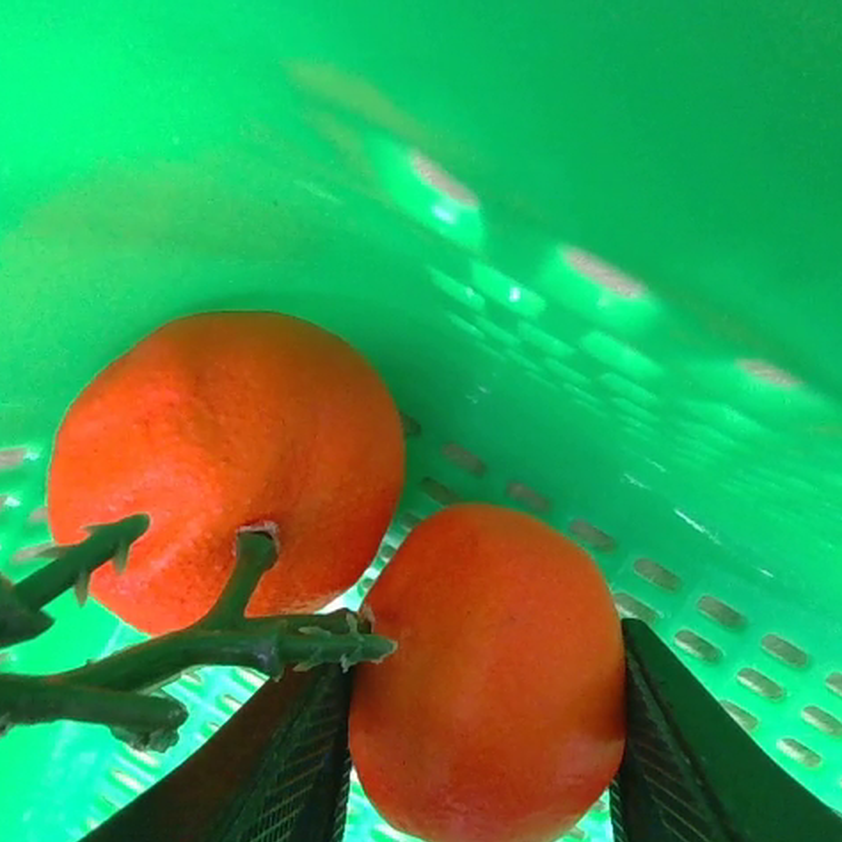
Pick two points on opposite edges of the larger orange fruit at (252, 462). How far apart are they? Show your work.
Actual span ≈ 4.9 cm
Edges: (48, 494), (403, 440)
Apparent span = √((403 − 48)² + (494 − 440)²) = 359 px
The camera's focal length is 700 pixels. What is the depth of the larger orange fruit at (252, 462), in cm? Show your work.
Depth = focal length × actual span / apparent span = 700 × 4.9 / 359 = 9.6 cm
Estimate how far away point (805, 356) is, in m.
0.101
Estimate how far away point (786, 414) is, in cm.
10.5
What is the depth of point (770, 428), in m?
0.106
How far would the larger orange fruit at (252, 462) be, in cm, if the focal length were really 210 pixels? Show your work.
Depth = focal length × actual span / apparent span = 210 × 4.9 / 359 = 2.9 cm
